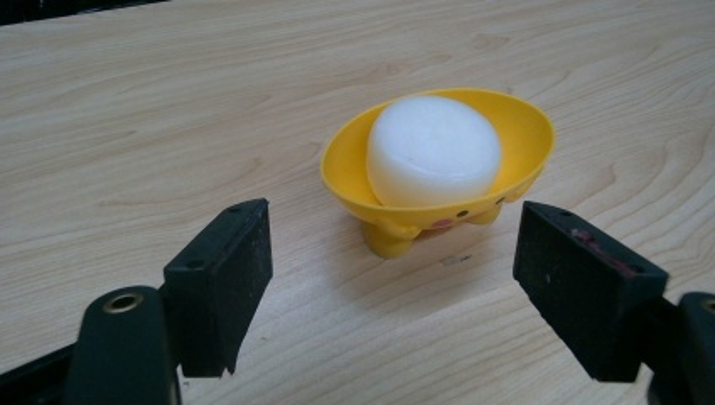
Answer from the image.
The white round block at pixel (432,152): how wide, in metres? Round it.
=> Looks like 0.06 m.
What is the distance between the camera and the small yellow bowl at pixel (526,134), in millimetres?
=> I'd say 205 mm.
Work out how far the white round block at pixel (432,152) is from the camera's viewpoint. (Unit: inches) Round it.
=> Approximately 7 in.
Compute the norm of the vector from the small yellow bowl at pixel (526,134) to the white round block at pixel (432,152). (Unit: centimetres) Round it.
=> approx 7 cm
